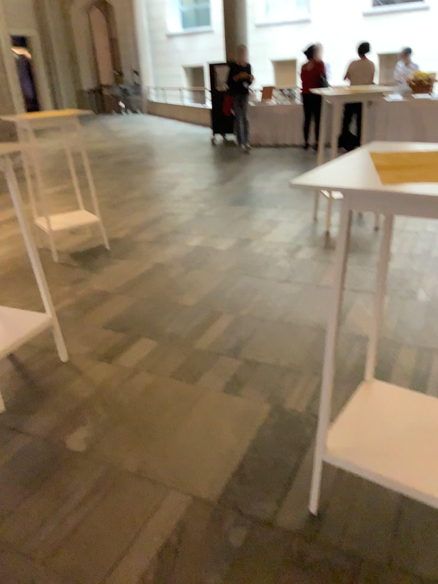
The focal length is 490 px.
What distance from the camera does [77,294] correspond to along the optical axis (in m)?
3.58

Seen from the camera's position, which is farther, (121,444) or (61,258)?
(61,258)

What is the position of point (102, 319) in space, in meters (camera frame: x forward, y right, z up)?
(3.19, -0.77, -0.19)

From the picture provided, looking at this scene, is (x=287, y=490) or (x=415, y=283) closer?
(x=287, y=490)

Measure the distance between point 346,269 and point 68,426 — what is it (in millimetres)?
2281

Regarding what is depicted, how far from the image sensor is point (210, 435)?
2123 millimetres

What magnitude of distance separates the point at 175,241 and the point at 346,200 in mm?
3364

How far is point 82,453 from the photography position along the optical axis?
2068 mm

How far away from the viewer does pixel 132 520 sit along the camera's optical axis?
1.75 metres

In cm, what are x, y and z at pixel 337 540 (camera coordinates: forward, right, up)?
(163, 39, -84)

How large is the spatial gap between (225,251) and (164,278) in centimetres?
71

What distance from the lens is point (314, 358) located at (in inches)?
103

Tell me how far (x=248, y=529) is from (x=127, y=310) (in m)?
1.89

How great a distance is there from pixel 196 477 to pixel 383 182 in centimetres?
132

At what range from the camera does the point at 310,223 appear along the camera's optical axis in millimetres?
4730

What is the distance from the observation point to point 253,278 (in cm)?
363

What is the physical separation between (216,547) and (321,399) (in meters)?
0.85

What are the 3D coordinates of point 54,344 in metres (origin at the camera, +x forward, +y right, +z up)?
(2.85, -0.97, -0.32)

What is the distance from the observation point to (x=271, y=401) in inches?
90.8

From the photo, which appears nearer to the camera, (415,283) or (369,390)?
(369,390)

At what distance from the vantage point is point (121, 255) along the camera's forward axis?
426cm

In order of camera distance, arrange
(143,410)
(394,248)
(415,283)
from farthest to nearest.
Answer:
(394,248) > (415,283) > (143,410)

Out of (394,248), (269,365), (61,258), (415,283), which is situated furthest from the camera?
(61,258)
